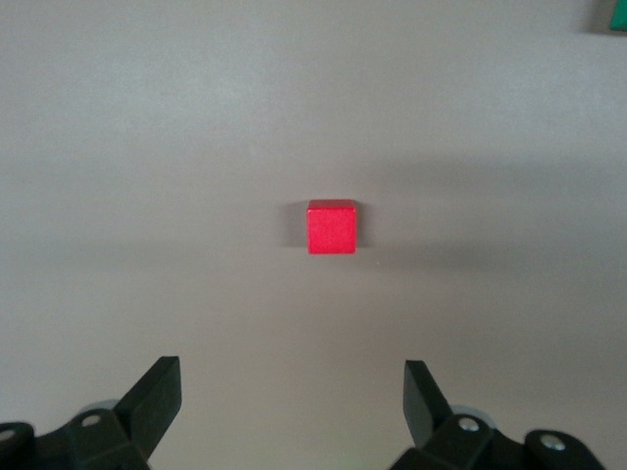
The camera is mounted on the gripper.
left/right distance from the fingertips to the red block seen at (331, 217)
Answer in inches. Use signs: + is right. +1.0
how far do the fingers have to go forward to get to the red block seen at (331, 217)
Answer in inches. 9.1
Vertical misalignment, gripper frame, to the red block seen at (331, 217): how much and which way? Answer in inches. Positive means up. +2.5
